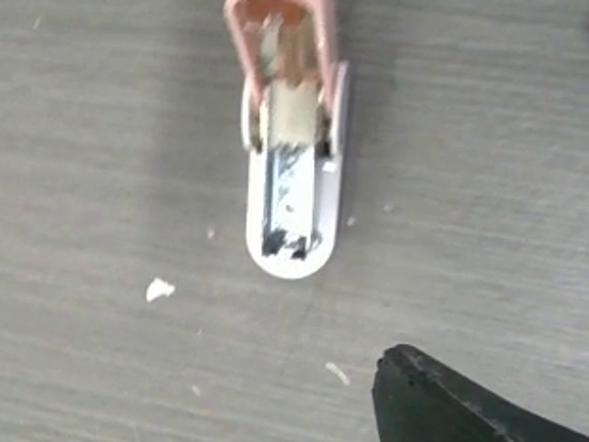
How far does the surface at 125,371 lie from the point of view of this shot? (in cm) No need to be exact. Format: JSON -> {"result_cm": 28}
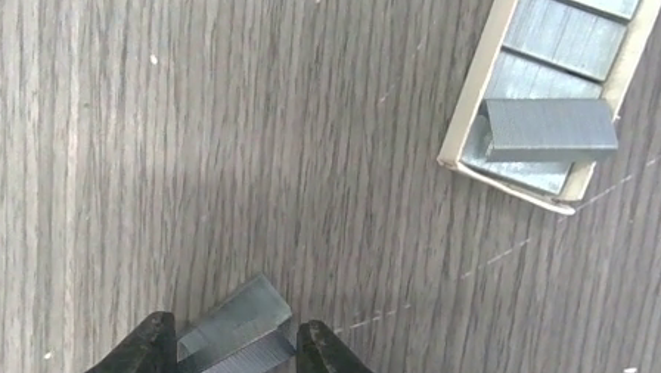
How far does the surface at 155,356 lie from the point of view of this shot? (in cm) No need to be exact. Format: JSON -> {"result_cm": 11}
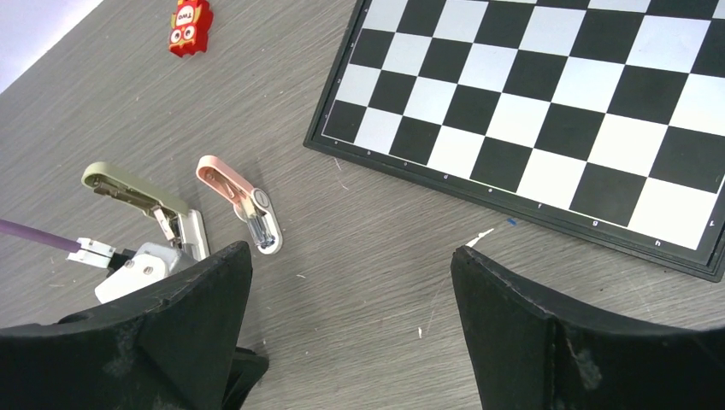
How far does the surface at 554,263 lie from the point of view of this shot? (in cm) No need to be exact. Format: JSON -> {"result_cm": 27}
